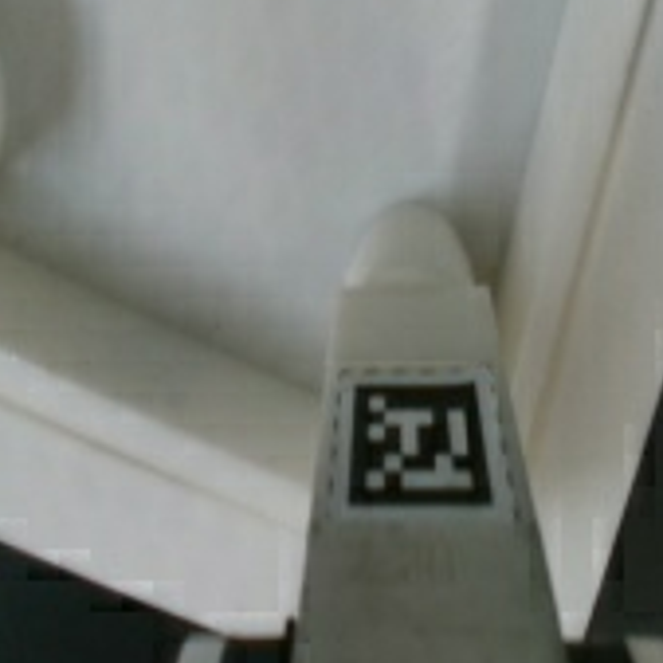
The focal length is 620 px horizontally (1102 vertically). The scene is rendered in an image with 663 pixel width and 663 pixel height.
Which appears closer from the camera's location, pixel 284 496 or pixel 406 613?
pixel 406 613

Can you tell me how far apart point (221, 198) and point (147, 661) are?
8.5cm

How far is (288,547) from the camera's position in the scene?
14.0 cm

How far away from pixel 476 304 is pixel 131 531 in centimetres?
8.5

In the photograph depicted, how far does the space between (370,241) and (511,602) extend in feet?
0.263

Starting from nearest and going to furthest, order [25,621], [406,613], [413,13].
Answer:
1. [406,613]
2. [413,13]
3. [25,621]

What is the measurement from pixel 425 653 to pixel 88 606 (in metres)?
0.143

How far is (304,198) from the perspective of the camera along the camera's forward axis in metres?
0.147

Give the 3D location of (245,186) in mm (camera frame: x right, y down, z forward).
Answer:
(-20, -19, 148)

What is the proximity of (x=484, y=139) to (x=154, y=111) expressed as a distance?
0.247ft

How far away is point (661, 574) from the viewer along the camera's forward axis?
16.5 centimetres

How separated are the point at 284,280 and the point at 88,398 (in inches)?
1.79

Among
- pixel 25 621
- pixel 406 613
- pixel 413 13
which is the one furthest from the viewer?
pixel 25 621

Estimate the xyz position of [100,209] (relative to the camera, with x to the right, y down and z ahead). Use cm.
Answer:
(-5.4, -1.6, 15.2)

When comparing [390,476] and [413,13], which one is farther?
[413,13]

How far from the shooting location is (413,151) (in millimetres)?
142

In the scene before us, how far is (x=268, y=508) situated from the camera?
139 millimetres

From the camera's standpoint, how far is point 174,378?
146 millimetres

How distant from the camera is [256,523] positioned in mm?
140

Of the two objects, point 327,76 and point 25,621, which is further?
point 25,621

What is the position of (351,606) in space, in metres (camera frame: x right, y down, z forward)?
(0.002, 0.018, 0.070)

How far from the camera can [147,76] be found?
14.4 centimetres

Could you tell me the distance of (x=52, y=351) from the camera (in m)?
0.141
